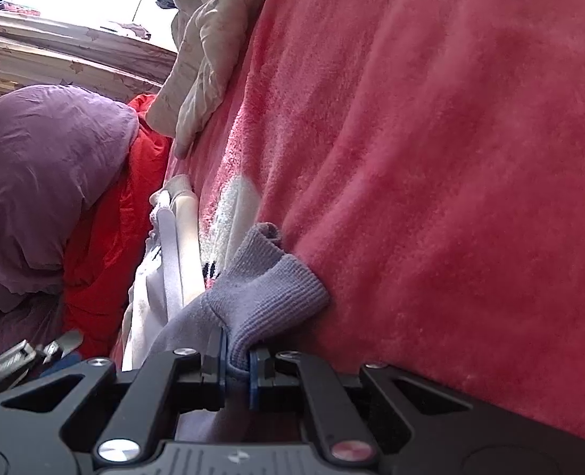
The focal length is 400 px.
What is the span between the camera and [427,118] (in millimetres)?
111

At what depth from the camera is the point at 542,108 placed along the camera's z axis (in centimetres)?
7.6

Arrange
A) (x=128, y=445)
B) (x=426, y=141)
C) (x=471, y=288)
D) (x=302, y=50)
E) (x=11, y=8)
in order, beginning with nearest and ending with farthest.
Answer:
1. (x=128, y=445)
2. (x=471, y=288)
3. (x=426, y=141)
4. (x=302, y=50)
5. (x=11, y=8)

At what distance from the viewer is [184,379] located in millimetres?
89

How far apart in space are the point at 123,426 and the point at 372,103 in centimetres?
12.9

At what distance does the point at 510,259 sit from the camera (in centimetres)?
7.7

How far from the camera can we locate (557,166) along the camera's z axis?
0.07 metres

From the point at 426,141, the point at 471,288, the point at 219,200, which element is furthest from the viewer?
the point at 219,200

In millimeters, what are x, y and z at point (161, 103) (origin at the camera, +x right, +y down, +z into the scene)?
(-171, -181, 487)

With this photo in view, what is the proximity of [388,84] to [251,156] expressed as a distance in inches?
4.55

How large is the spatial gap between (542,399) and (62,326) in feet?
2.94

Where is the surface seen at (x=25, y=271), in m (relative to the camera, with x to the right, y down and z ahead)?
(-0.514, 0.066, 0.641)

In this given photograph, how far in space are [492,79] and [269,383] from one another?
98 mm

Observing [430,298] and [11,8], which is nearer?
[430,298]

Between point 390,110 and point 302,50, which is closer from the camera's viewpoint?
point 390,110

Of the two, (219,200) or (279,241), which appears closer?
(279,241)

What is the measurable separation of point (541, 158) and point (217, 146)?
290 mm

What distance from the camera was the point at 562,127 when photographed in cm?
7.0

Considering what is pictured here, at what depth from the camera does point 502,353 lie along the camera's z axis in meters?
0.07

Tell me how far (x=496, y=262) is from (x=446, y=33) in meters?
0.08

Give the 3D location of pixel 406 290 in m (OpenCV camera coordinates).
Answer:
(0.031, 0.014, 0.103)

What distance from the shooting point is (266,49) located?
259 mm

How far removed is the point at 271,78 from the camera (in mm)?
241
